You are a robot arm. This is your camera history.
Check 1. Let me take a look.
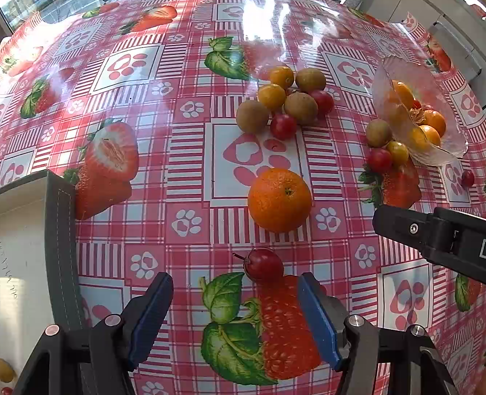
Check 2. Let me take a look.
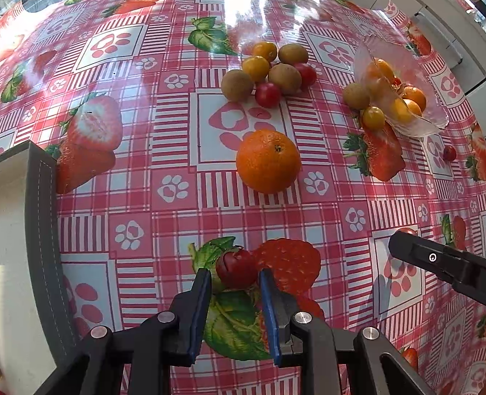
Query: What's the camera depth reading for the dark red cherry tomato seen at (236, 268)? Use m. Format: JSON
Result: {"estimate_m": 0.113}
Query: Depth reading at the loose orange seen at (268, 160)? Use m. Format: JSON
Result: {"estimate_m": 0.119}
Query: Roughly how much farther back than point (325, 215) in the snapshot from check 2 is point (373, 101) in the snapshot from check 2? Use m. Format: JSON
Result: {"estimate_m": 0.023}
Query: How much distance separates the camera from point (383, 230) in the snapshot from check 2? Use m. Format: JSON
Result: {"estimate_m": 0.157}
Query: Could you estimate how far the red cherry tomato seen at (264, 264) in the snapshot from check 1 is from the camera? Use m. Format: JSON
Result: {"estimate_m": 0.121}
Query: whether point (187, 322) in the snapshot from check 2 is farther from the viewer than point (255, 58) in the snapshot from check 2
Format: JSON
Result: {"estimate": false}
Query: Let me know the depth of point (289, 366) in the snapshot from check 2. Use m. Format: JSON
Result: {"estimate_m": 0.061}
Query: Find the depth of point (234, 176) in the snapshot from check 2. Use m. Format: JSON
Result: {"estimate_m": 0.146}
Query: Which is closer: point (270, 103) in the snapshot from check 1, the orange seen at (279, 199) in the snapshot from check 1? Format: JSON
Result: {"estimate": "orange seen at (279, 199) in the snapshot from check 1"}
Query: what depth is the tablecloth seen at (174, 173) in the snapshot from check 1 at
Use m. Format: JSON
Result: {"estimate_m": 0.154}
